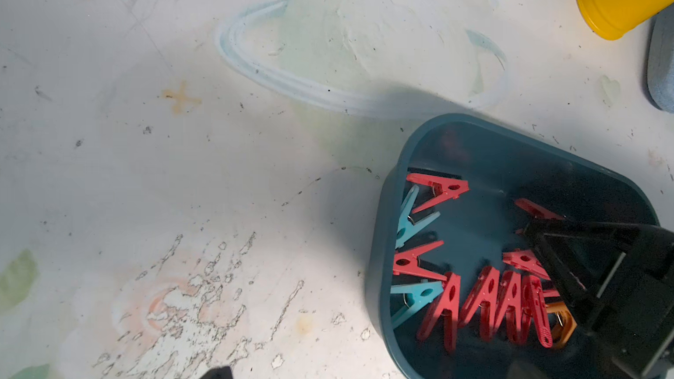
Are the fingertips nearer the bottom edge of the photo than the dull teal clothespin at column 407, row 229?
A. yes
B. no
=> A. yes
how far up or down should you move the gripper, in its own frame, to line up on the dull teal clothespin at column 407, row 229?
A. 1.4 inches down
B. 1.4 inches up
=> A. 1.4 inches down
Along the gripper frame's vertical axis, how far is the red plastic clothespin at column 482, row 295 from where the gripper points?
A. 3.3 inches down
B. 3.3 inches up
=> A. 3.3 inches down
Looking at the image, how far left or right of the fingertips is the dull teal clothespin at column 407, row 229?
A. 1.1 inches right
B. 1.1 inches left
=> A. 1.1 inches right
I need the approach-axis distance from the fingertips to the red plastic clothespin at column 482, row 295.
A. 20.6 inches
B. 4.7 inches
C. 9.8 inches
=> B. 4.7 inches
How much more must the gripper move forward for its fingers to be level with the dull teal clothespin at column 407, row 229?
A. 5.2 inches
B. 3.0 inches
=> A. 5.2 inches
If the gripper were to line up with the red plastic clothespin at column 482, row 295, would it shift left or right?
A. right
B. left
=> A. right
